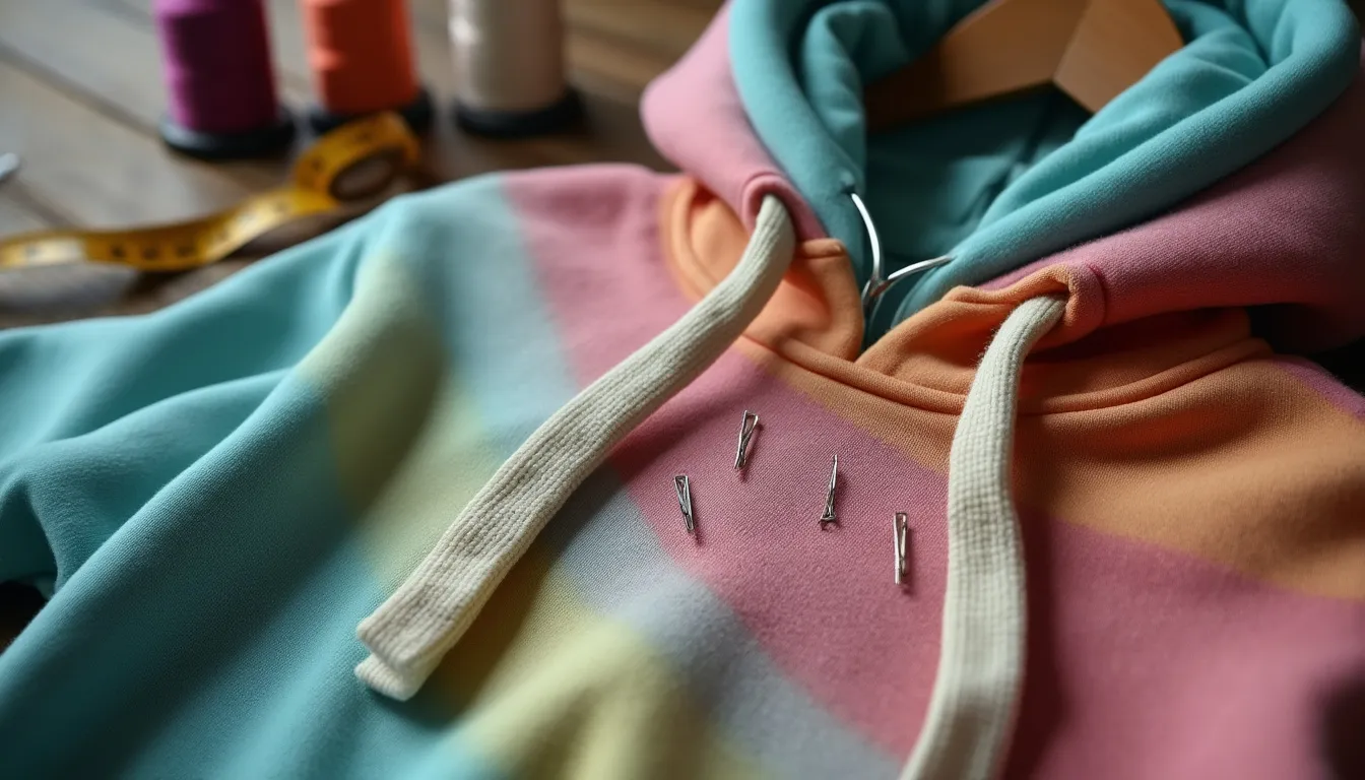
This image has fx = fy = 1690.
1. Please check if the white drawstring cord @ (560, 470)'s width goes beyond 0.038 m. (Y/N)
N.
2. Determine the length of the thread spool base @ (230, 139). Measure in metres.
0.062 m.
